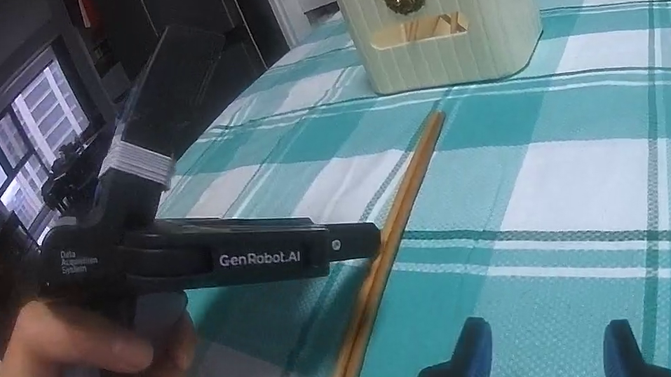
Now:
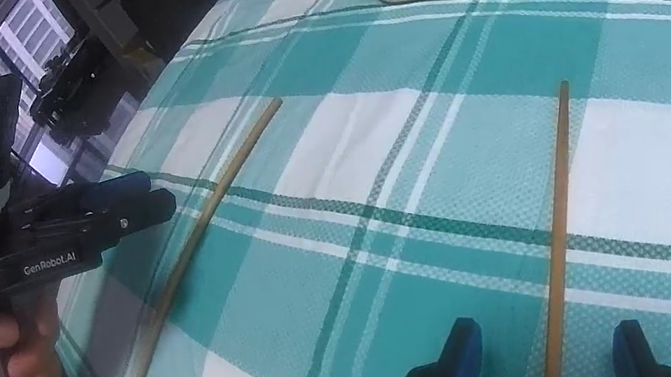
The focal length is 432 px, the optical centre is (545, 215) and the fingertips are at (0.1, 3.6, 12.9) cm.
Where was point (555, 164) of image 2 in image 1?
[501, 188]
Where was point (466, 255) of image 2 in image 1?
[430, 252]
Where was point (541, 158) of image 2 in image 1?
[490, 186]
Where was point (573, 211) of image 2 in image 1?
[512, 216]
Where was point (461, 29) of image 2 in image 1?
[437, 108]
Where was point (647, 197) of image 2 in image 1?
[570, 201]
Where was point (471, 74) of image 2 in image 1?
[442, 137]
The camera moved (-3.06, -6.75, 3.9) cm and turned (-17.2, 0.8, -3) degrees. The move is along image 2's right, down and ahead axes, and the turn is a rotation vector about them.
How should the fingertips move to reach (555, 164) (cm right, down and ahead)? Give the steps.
In image 1: (501, 188)
Lens distortion: small
With the camera's turn undone = (501, 188) rotated by (17.2, -0.8, 3) degrees = (497, 48)
Disparity in y = 48 - 164 = -116 px
Pixels from centre = 48 - 215 = -167 px
Depth = (focal length * move down - pixels from centre * move ahead) / disparity = (432 * (-6.75) - (-167) * 3.9) / (-116) = (-2916 - (-651.3)) / (-116) = -2264.7 / (-116) = 19.5 cm
Right of the camera = (x - centre x) * depth / focal length = (555 - 545) * 19.5 / 432 = 0.5 cm
Down from the camera = (y - centre y) * depth / focal length = (164 - 215) * 19.5 / 432 = -2.3 cm
Offset = (right, down, depth) - fingertips = (0.5, -2.3, 19.5) - (0.1, 3.6, 12.9) = (0.4, -5.9, 6.6) cm
Between the fingers? no
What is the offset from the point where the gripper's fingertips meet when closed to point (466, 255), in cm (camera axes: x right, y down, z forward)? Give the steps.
In image 1: (430, 252)
Lens distortion: small
With the camera's turn undone = (430, 252) rotated by (17.2, -0.8, 3) degrees = (423, 114)
Disparity in y = 114 - 255 = -141 px
Pixels from centre = 114 - 215 = -101 px
Depth = (focal length * move down - pixels from centre * move ahead) / disparity = (432 * (-6.75) - (-101) * 3.9) / (-141) = (-2916 - (-393.9)) / (-141) = -2522.1 / (-141) = 17.9 cm
Right of the camera = (x - centre x) * depth / focal length = (466 - 545) * 17.9 / 432 = -3.3 cm
Down from the camera = (y - centre y) * depth / focal length = (255 - 215) * 17.9 / 432 = 1.7 cm
Offset = (right, down, depth) - fingertips = (-3.3, 1.7, 17.9) - (0.1, 3.6, 12.9) = (-3.4, -1.9, 5.0) cm
Between the fingers? no
